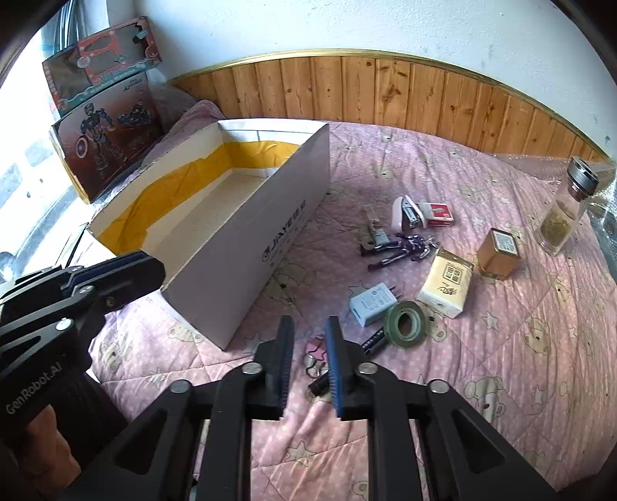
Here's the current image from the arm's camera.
**how far is the surface at (204,268) from the surface at (389,381) in real life
(Unit: centimetres)**
15.0 cm

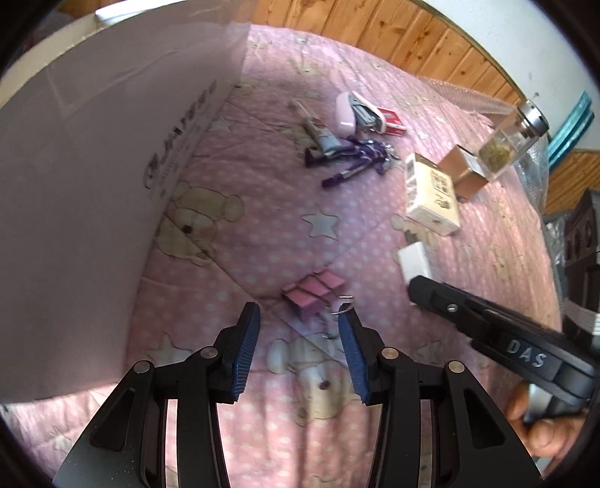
**how far is the surface at (421,96) from the surface at (392,79) in real life
(Unit: centimetres)**
7.5 cm

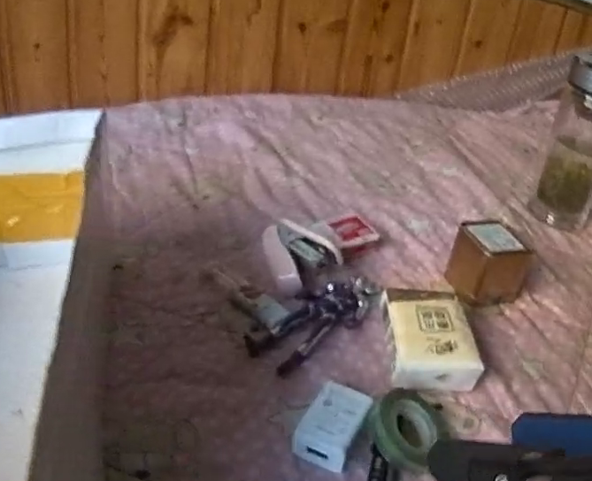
**how far is the surface at (363,31) from the surface at (54,243) in real life
(Unit: centimetres)**
52.4 cm

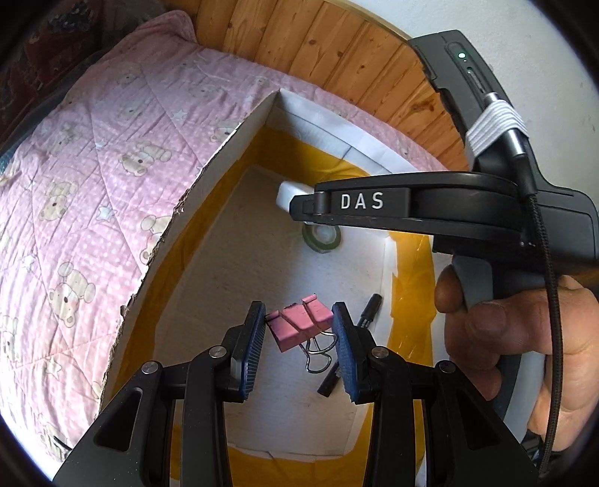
**how far is the surface at (370,182) from the surface at (361,127) in real life
(Unit: centimetres)**
44.6 cm

